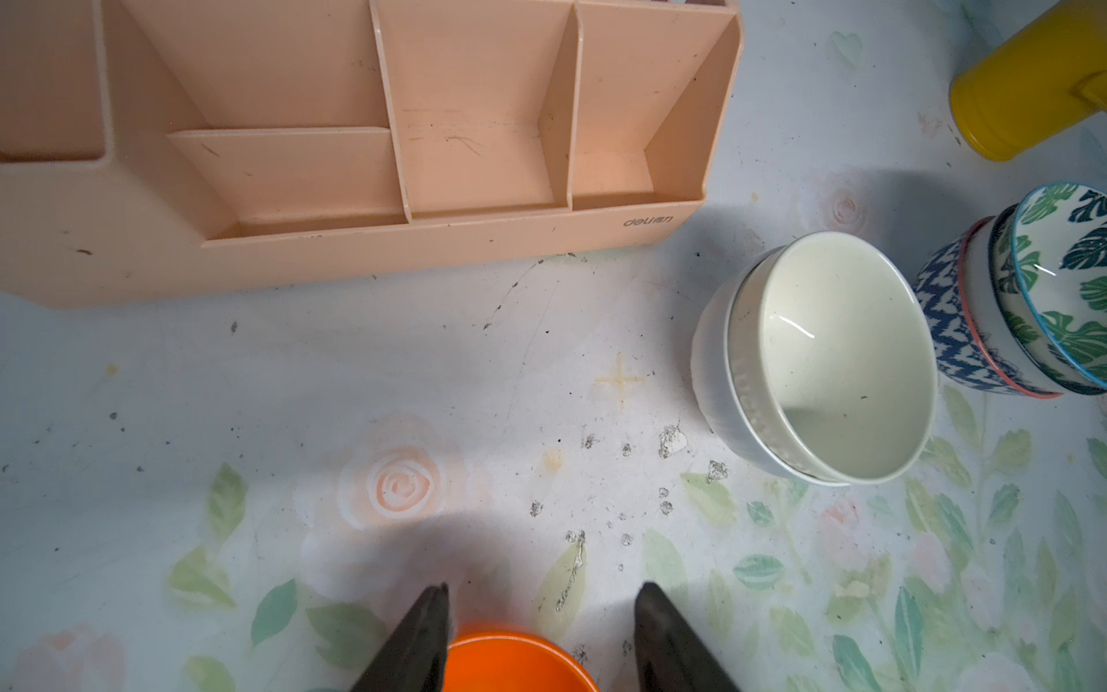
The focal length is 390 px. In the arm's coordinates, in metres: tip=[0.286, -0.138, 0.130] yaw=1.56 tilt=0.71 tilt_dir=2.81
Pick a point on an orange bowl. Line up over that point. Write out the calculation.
Orange bowl: pixel (493, 661)
Going straight down, the gripper lands at: (487, 509)
Error right in the image ≈ 0.000 m
Error up in the image ≈ -0.051 m
Image right, in the arm's axes = (cos(yaw), sin(yaw)) = (cos(1.56), sin(1.56)) = (0.011, 1.000)
Image up, in the arm's axes = (-sin(yaw), cos(yaw)) = (-1.000, 0.011)
Move = error right × image right + error up × image up = 0.000 × (0.011, 1.000) + (-0.051) × (-1.000, 0.011) = (0.051, -0.001) m
Target = tip + move = (0.286, -0.138) + (0.051, -0.001) = (0.337, -0.139) m
Distance to move = √(0.051² + (-0.001)²) = 0.051 m
Already lined up (within 0.02 m)? 0.051 ≥ 0.02, so no
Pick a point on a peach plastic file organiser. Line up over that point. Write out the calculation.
Peach plastic file organiser: pixel (236, 145)
Going straight down, the gripper lands at: (487, 509)
Error right in the image ≈ -0.105 m
Error up in the image ≈ 0.137 m
Image right, in the arm's axes = (cos(yaw), sin(yaw)) = (cos(1.56), sin(1.56)) = (0.011, 1.000)
Image up, in the arm's axes = (-sin(yaw), cos(yaw)) = (-1.000, 0.011)
Move = error right × image right + error up × image up = -0.105 × (0.011, 1.000) + 0.137 × (-1.000, 0.011) = (-0.138, -0.103) m
Target = tip + move = (0.286, -0.138) + (-0.138, -0.103) = (0.148, -0.241) m
Distance to move = √((-0.138)² + (-0.103)²) = 0.172 m
Already lined up (within 0.02 m)? 0.172 ≥ 0.02, so no
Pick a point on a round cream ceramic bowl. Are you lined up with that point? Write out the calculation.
Round cream ceramic bowl: pixel (828, 344)
Going straight down, the gripper lands at: (487, 509)
Error right in the image ≈ 0.188 m
Error up in the image ≈ 0.084 m
Image right, in the arm's axes = (cos(yaw), sin(yaw)) = (cos(1.56), sin(1.56)) = (0.011, 1.000)
Image up, in the arm's axes = (-sin(yaw), cos(yaw)) = (-1.000, 0.011)
Move = error right × image right + error up × image up = 0.188 × (0.011, 1.000) + 0.084 × (-1.000, 0.011) = (-0.082, 0.189) m
Target = tip + move = (0.286, -0.138) + (-0.082, 0.189) = (0.204, 0.051) m
Distance to move = √((-0.082)² + 0.189²) = 0.206 m
Lined up (within 0.02 m)? 0.206 ≥ 0.02, so no
